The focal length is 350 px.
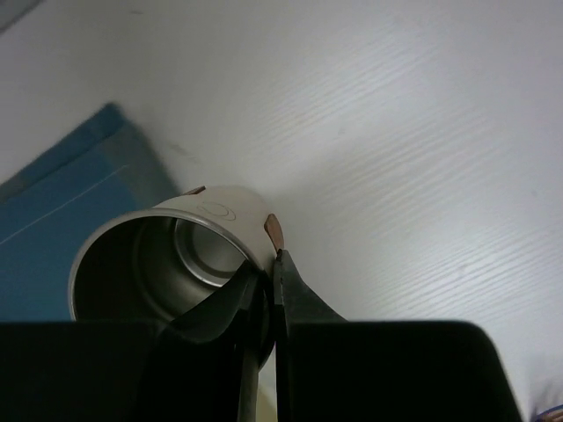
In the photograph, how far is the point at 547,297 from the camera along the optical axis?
0.695 ft

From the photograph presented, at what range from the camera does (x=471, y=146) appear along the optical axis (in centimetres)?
20.0

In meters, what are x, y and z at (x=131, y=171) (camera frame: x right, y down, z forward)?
(-0.098, -0.027, 0.223)

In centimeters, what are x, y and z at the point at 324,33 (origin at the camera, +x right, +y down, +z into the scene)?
(2.3, -10.3, 19.7)

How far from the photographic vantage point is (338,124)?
0.675 feet

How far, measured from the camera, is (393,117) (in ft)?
0.66

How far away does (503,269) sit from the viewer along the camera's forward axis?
211 mm

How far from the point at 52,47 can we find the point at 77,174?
80mm

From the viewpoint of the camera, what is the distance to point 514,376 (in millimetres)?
224

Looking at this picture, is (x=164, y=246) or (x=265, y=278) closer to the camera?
(x=265, y=278)

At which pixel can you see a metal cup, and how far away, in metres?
(158, 255), 0.168 metres

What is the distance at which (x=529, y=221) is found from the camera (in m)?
0.20

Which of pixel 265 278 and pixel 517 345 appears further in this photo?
pixel 517 345

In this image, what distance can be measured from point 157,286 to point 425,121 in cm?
17.0

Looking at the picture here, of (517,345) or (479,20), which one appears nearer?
(479,20)

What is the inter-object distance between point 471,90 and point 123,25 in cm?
20.8

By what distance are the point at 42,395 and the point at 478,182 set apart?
0.731 ft

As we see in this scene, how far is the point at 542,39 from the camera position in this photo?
186 millimetres
